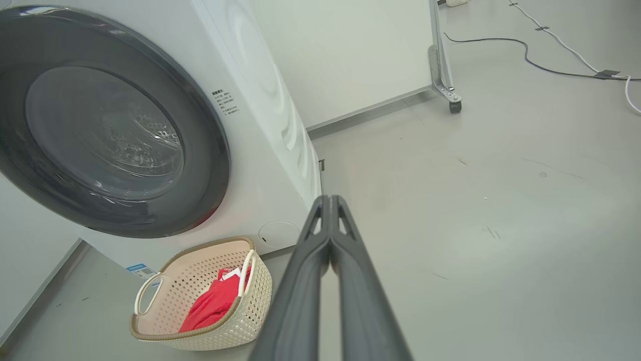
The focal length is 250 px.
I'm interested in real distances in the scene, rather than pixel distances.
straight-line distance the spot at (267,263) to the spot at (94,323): 676 millimetres
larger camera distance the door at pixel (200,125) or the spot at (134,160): the spot at (134,160)
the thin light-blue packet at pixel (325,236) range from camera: not in frame
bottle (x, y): not in view
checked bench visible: no
